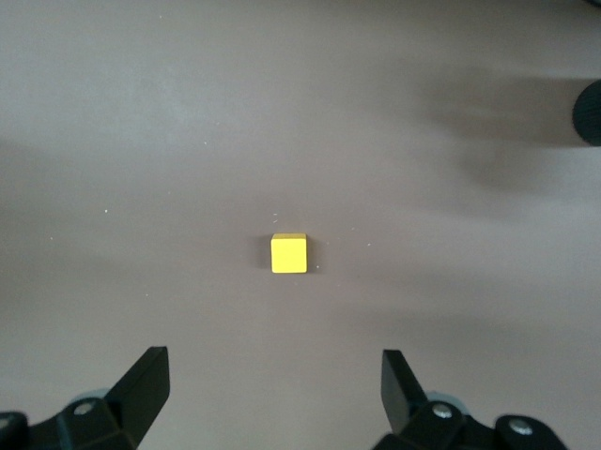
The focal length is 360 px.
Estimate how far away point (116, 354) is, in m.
0.607
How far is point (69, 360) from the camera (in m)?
0.612
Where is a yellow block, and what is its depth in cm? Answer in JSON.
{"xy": [288, 253], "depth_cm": 52.1}
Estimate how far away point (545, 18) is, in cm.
50.6
